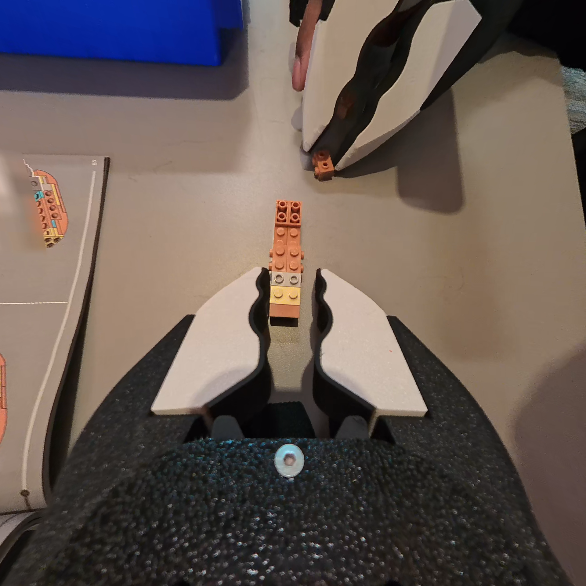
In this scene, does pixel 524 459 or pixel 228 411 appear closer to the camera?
pixel 228 411

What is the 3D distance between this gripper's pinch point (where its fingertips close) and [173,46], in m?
0.177

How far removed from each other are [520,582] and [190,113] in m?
0.239

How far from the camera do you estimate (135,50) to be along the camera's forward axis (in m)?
0.168

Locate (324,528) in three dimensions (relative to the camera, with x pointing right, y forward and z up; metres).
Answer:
(0.005, 0.041, -0.039)

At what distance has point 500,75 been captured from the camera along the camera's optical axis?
0.681 feet

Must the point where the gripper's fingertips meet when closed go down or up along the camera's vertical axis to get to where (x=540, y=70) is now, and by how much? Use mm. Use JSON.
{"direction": "up", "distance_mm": 182}

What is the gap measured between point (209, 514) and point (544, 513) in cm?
19.1

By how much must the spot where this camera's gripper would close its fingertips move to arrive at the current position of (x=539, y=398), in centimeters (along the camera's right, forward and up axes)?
(14.7, 0.4, -7.4)

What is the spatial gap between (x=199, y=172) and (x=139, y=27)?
0.314ft

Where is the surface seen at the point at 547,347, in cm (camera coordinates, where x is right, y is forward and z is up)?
(16.0, 15.4, -3.4)

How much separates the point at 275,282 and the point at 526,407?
0.538ft

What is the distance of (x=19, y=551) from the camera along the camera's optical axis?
0.106 m

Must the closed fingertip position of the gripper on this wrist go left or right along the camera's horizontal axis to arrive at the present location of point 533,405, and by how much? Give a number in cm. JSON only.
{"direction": "right", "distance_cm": 14.2}

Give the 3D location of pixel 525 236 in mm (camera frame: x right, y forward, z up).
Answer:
(163, 173, 40)

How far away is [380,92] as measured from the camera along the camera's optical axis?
0.138m

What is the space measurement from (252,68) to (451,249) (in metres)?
0.197

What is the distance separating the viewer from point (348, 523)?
41mm

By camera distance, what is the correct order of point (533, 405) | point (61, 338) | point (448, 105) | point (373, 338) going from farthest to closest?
point (448, 105)
point (533, 405)
point (61, 338)
point (373, 338)

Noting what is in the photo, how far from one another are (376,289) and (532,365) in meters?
0.106

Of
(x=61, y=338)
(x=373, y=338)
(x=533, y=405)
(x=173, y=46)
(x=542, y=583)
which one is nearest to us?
(x=542, y=583)

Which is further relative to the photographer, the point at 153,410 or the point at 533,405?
the point at 533,405

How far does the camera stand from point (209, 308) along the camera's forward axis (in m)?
0.095

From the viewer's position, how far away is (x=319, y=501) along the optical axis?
0.043 meters

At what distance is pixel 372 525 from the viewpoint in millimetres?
41

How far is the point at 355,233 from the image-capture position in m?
0.162

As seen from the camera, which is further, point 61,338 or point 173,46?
point 173,46
